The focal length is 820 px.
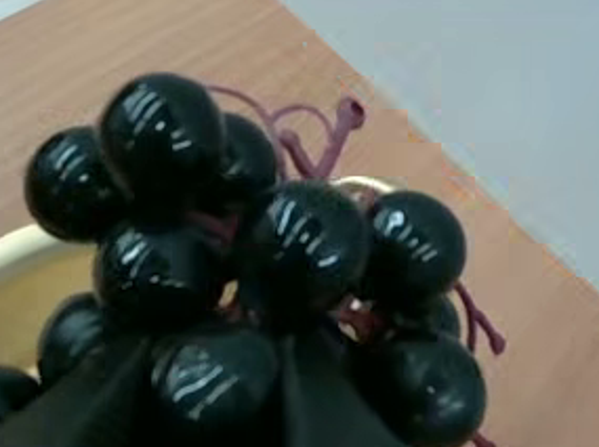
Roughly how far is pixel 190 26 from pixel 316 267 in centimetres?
29.0

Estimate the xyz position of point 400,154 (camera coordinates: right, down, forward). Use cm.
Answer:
(4.6, -3.2, 37.1)

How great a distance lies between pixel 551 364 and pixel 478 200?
0.078 meters

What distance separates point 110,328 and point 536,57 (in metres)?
0.231

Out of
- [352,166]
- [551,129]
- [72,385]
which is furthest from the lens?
[352,166]

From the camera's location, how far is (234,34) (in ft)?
1.260

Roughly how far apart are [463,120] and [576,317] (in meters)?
0.097

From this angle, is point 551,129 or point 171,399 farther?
point 551,129

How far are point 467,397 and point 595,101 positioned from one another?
209 mm

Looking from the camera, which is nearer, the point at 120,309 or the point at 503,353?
the point at 120,309

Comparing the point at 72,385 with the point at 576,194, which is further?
the point at 576,194

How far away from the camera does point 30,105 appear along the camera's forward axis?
0.341 m

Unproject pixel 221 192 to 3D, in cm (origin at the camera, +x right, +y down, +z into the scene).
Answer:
(-1.2, -0.5, 12.3)

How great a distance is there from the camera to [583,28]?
11.10 inches

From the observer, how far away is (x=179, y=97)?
0.387 feet

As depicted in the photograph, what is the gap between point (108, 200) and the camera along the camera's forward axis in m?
0.123

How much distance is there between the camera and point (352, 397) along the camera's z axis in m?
0.099

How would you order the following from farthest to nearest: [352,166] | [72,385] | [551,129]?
[352,166]
[551,129]
[72,385]

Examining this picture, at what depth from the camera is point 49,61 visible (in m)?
0.354

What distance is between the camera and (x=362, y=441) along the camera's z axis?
0.085 metres

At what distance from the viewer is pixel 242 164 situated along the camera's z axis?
12.4 centimetres

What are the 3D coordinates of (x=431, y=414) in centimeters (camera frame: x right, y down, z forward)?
(1.9, 2.7, 11.8)

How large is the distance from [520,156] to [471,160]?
0.095 feet
